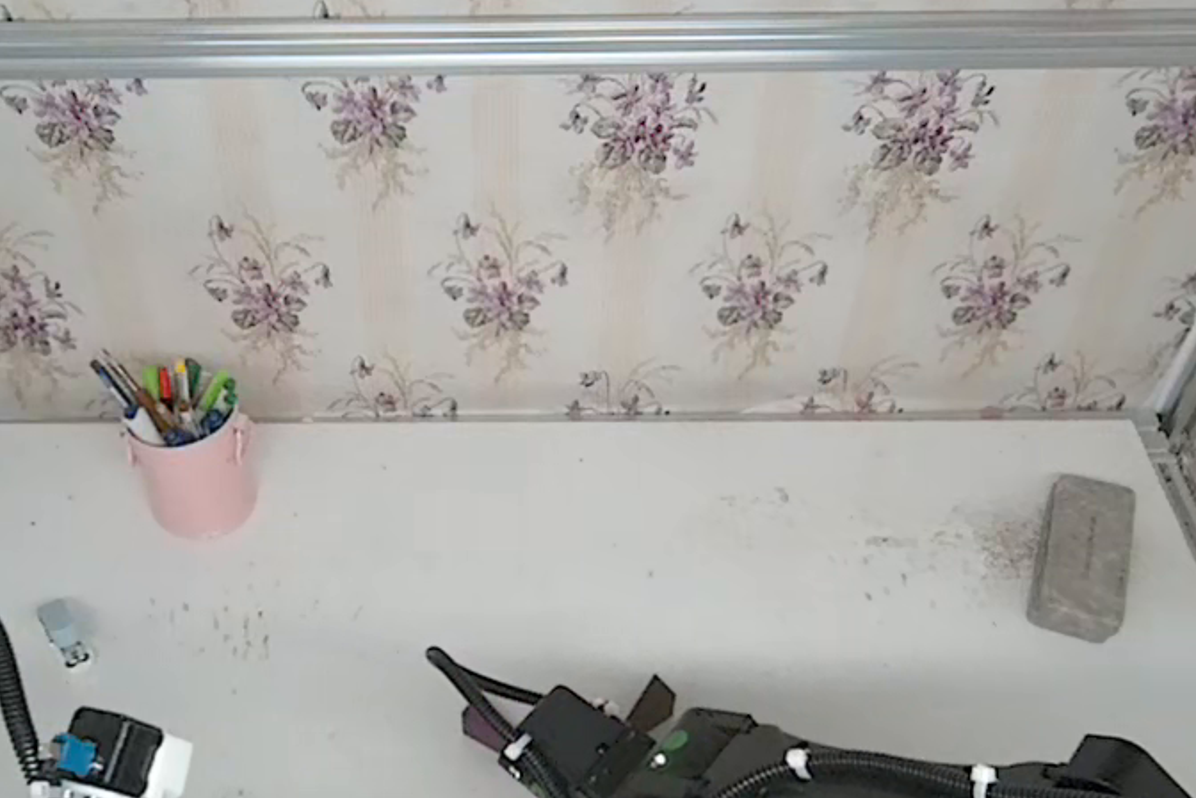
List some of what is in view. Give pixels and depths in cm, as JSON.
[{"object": "grey board eraser", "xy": [1084, 538], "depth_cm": 110.4}, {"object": "pink pen holder cup", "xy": [196, 504], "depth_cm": 112.9}]
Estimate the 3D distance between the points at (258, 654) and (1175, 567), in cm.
78.6
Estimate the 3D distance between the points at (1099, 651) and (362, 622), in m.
0.605
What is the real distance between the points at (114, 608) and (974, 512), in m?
0.750
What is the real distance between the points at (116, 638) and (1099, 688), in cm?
80.1
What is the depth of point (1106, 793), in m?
0.514
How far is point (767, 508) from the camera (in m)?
1.164
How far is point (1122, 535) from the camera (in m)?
1.112
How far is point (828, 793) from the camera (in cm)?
59.8
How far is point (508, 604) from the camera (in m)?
1.088
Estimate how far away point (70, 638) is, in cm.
102.4
